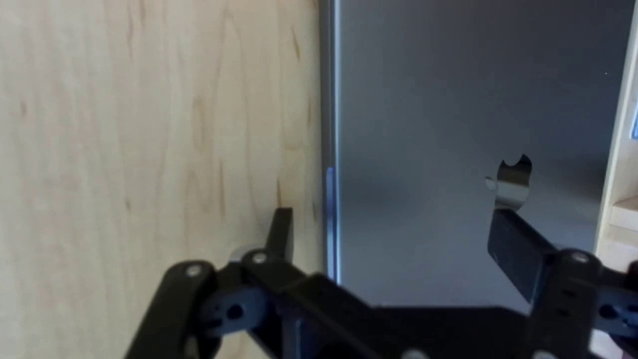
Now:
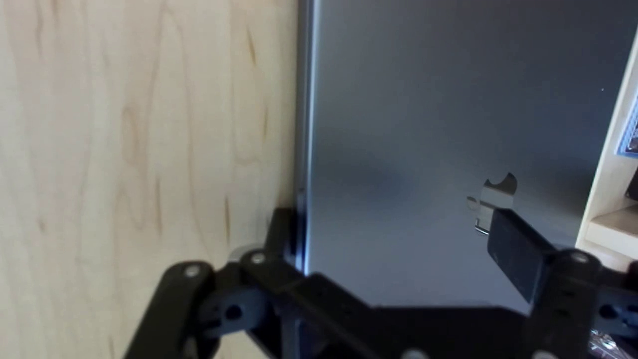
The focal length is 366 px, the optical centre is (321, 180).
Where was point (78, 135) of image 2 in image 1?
[157, 124]
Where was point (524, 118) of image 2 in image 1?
[539, 105]
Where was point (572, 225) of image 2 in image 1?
[593, 211]
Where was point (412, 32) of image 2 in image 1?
[432, 27]
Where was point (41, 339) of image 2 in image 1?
[124, 311]
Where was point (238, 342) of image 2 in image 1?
hidden
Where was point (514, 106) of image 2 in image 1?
[529, 94]
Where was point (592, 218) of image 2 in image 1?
[614, 203]
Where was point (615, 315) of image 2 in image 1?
on the gripper
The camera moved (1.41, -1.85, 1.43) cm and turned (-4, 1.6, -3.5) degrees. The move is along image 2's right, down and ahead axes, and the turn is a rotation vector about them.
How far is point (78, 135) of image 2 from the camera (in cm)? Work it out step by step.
Match in image 1: (157, 124)
Lens distortion: small
Without the rotation = (157, 124) rotated by (4, -1.6, 3.5) degrees = (147, 86)
Parallax in x = 147 - 78 = 69 px
Pixels from centre = 147 - 321 = -174 px
Depth = (focal length × move right - pixels from centre × move ahead) / parallax = (366 × 1.41 - (-174) × 1.43) / 69 = (516.06 - (-248.82)) / 69 = 764.88 / 69 = 11.1 cm
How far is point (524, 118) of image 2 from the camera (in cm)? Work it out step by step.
Match in image 1: (539, 105)
Lens distortion: small
Without the rotation = (539, 105) rotated by (4, -1.6, 3.5) degrees = (534, 93)
Parallax in y = 93 - 118 = -25 px
Pixels from centre = 93 - 180 = -87 px
Depth = (focal length × move down - pixels from centre × move ahead) / parallax = (366 × (-1.85) - (-87) × 1.43) / (-25) = (-677.1 - (-124.41)) / (-25) = -552.69 / (-25) = 22.1 cm
